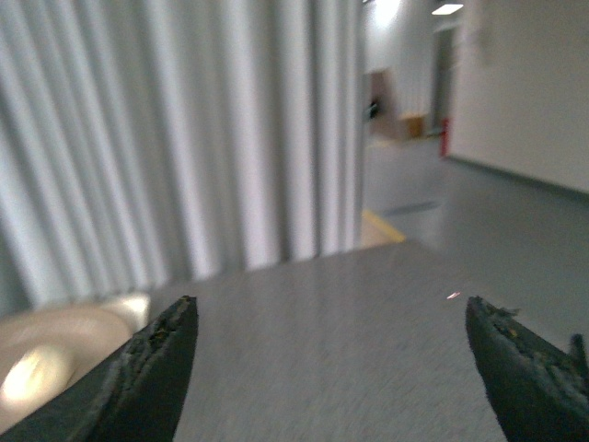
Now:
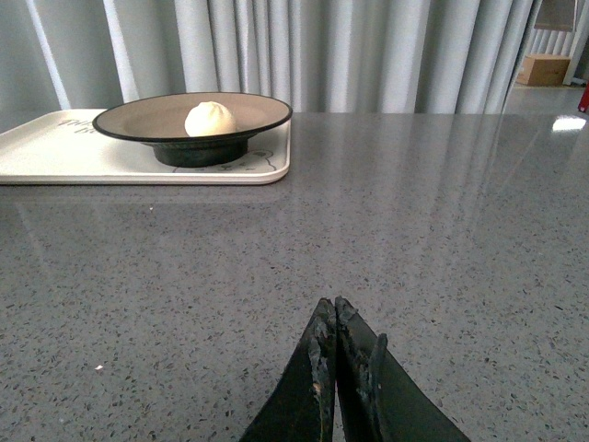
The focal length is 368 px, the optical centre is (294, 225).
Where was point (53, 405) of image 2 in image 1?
out of view
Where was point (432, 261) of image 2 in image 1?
out of view
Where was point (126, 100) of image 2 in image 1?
out of view
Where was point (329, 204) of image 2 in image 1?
out of view
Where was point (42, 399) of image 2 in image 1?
out of view
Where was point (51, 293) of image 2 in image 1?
out of view
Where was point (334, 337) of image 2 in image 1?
on the gripper
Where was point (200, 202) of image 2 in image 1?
out of view
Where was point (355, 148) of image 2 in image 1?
[214, 350]
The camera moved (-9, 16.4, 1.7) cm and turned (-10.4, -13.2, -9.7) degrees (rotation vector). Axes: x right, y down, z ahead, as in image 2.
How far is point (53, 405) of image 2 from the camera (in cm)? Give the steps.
Same point in image 1: out of view, so can't triangulate
Depth by eye ≈ 17.0 cm
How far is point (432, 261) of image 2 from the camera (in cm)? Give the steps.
Same point in image 1: out of view, so can't triangulate
Depth by eye ≈ 26.8 cm
